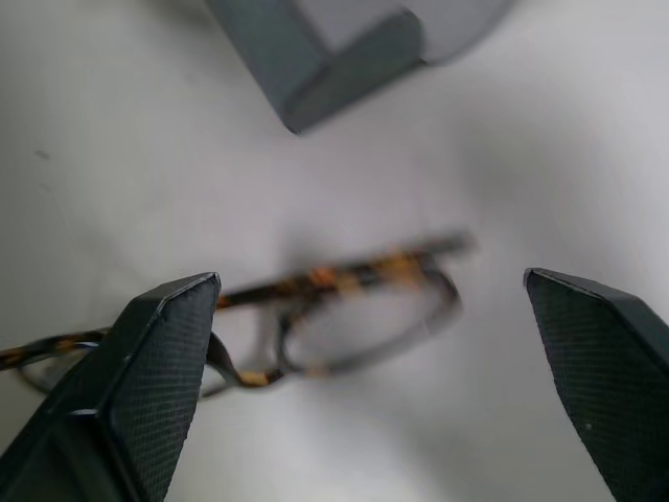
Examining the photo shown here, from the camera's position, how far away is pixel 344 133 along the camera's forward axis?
0.15 meters

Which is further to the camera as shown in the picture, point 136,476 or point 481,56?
point 481,56

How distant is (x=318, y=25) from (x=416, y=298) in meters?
0.10

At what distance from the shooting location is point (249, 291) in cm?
13.7

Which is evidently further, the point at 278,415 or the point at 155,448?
the point at 278,415

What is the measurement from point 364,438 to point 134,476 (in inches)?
3.08

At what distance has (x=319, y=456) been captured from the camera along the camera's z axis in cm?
12.2

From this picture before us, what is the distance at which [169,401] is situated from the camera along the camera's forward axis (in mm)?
72

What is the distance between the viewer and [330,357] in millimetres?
131

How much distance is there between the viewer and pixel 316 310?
13.5 cm

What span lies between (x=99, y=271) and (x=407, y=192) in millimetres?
110

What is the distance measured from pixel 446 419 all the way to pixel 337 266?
0.191 ft

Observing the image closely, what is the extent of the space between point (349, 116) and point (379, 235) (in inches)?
1.88

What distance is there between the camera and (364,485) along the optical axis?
0.12 meters

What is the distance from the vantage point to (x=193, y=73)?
15.9cm

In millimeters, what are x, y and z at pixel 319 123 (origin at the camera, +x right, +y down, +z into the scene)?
(-4, -47, 153)

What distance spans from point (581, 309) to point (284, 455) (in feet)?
0.29

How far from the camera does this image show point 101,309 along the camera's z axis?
0.443 ft

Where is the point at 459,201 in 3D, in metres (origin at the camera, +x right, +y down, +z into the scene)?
(0.045, -0.017, 0.143)

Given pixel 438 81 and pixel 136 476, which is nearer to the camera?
pixel 136 476

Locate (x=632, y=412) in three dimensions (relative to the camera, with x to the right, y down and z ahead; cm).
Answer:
(4.8, 2.6, 6.5)
